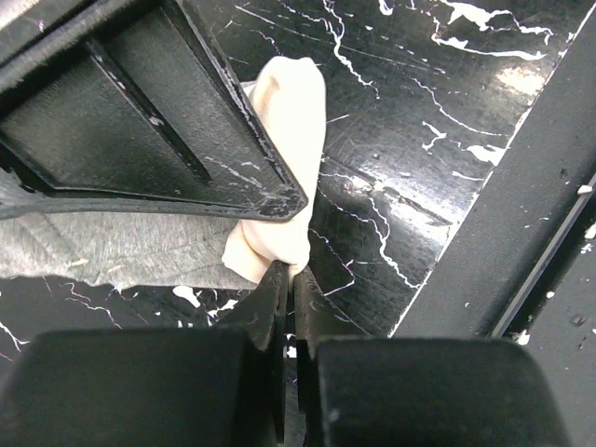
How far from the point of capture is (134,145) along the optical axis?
0.326ft

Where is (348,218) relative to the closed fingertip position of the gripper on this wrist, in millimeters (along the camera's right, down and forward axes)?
(23, -23, 6)

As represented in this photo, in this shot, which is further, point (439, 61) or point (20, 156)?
point (439, 61)

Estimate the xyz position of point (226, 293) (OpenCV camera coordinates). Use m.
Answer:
(-0.033, 0.030, 0.164)

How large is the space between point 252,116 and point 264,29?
0.244 feet

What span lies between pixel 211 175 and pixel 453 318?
125 mm

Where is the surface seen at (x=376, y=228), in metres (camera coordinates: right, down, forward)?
(0.033, 0.001, 0.154)

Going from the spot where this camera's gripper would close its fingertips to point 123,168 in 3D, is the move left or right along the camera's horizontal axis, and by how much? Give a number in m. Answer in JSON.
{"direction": "left", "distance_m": 0.047}

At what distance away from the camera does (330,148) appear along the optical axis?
0.511 ft

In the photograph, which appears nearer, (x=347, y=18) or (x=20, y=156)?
(x=20, y=156)

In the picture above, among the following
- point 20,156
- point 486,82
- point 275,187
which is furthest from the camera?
point 486,82

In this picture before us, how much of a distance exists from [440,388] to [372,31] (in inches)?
6.12

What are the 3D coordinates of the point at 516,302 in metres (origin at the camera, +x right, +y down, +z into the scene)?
(0.096, 0.033, 0.159)

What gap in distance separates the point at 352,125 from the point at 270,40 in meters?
0.052

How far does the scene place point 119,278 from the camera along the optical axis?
6.66 inches

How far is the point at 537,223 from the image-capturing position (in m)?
0.159

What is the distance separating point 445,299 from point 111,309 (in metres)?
0.158

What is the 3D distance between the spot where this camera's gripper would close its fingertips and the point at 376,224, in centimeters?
4.0

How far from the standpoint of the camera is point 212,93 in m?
0.103

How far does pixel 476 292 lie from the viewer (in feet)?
0.537

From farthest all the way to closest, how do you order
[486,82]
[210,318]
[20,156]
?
[210,318]
[486,82]
[20,156]

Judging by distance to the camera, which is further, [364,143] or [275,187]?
[364,143]

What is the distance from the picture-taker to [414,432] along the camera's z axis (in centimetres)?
2.9

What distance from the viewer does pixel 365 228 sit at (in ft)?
0.506

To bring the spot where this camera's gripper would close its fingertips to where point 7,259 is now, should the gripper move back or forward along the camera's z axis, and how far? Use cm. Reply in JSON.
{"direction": "forward", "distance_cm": 2.0}

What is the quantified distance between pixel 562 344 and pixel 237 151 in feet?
0.476

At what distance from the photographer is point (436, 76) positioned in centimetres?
14.8
